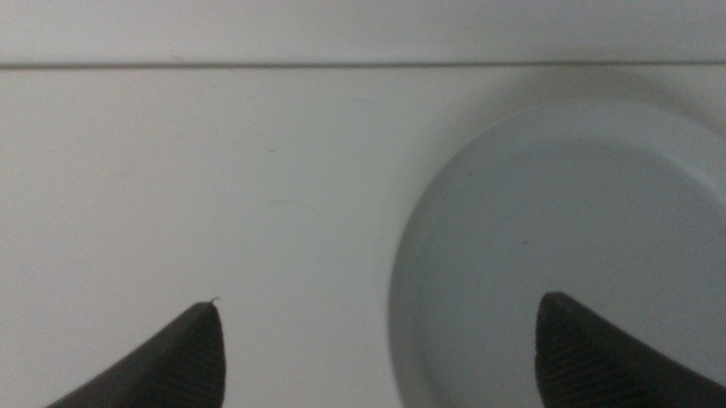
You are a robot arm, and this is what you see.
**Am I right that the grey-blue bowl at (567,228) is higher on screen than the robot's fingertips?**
yes

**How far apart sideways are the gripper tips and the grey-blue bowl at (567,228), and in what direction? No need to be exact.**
right by 88 millimetres

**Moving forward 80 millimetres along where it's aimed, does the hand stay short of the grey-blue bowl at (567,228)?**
yes

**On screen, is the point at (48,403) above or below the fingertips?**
below

